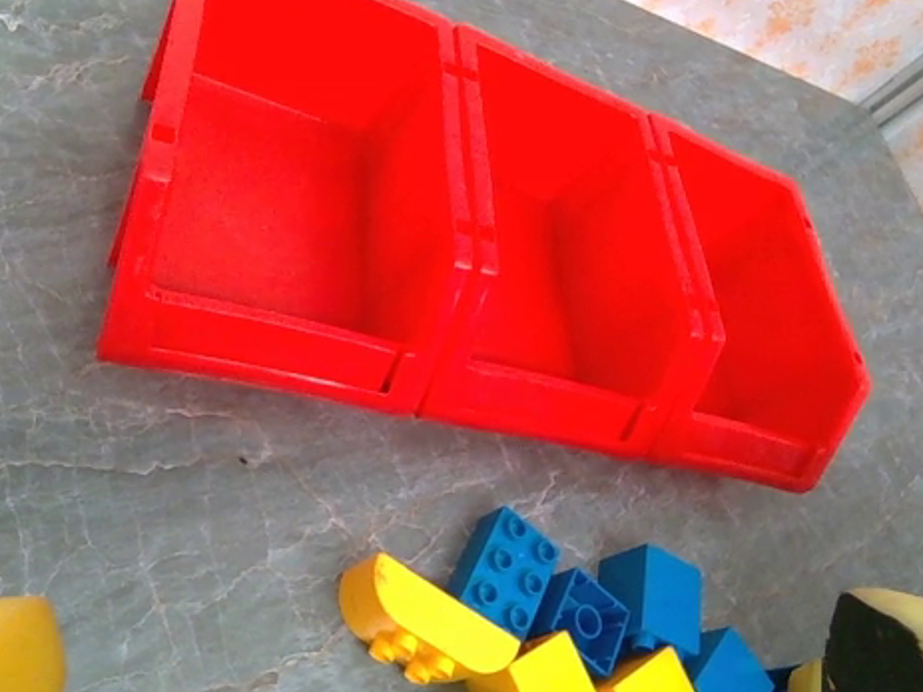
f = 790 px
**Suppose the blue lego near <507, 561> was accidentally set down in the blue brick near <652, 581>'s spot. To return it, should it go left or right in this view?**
left

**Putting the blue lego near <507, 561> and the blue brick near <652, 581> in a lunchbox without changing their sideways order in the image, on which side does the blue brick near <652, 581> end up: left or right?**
right

